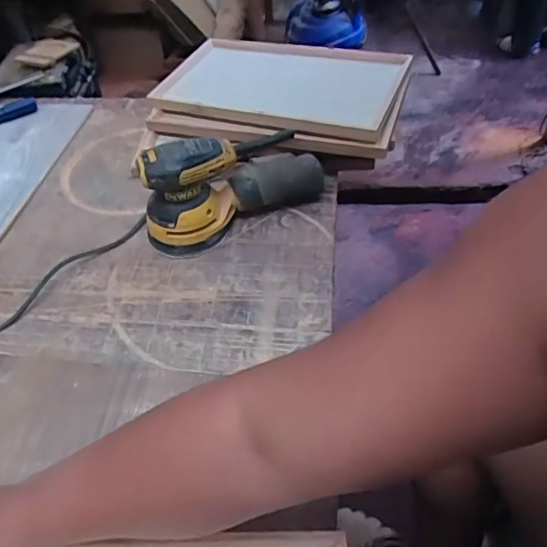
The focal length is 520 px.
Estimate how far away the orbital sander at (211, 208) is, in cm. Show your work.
Edge pixels: (146, 206), (324, 174)
Physical size ≈ 25.5 cm
Size in pixels = √((324 − 146)² + (206 − 174)²) = 181 px
Distance from the camera = focal length × physical size ÷ size in pixels = 520 × 25.5 ÷ 181 = 73.3 cm
